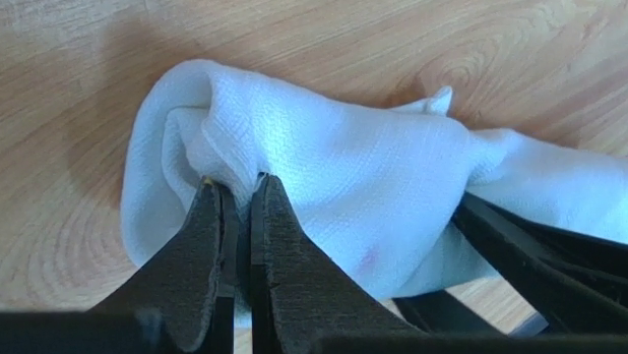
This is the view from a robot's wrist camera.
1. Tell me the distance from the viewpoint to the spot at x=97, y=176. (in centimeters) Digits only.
15
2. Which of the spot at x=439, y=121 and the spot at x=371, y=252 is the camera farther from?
spot at x=439, y=121
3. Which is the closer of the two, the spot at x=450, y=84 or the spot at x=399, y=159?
spot at x=399, y=159
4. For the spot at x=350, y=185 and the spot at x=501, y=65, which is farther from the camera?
spot at x=501, y=65
